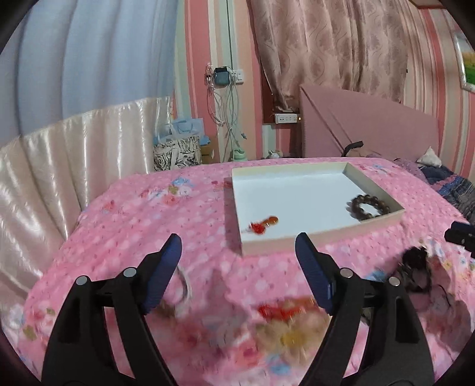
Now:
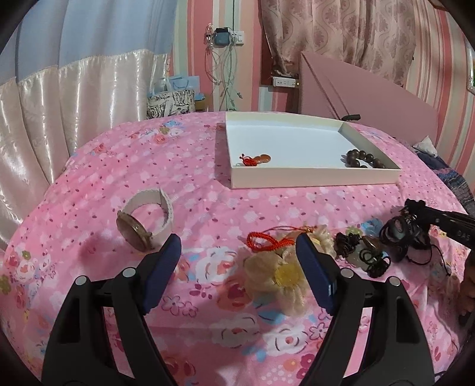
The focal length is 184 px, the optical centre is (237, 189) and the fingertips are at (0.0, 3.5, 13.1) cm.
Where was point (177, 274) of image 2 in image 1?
[200, 340]
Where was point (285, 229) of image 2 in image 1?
[292, 296]
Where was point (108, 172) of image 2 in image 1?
[123, 238]
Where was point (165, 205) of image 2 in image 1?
[182, 277]
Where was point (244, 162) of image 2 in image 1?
[253, 230]
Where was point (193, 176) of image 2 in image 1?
[205, 244]
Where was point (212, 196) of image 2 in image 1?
[225, 267]
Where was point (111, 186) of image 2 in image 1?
[128, 252]
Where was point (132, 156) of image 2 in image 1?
[145, 220]
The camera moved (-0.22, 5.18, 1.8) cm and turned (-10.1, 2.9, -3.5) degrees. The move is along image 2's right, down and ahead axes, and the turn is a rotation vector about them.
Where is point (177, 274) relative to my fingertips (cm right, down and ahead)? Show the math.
In image 1: (200, 340)
Lens distortion: too large to triangulate
Depth by eye: about 14.3 cm
Right of the camera: about -5.3 cm
Down from the camera: about 7.5 cm
Offset = (right, down, depth) - fingertips = (-5.3, 7.5, 14.3) - (0.0, 3.5, 13.1) = (-5.3, 4.0, 1.2) cm
Between the fingers? no
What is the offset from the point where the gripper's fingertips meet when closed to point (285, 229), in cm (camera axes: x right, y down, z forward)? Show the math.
In image 1: (292, 296)
Lens distortion: too large to triangulate
Depth by eye: about 19.0 cm
Right of the camera: about 5.1 cm
Down from the camera: about 4.4 cm
Offset = (right, down, depth) - fingertips = (5.1, 4.4, 19.0) - (0.0, 3.5, 13.1) = (5.1, 0.9, 5.9) cm
Between the fingers? no
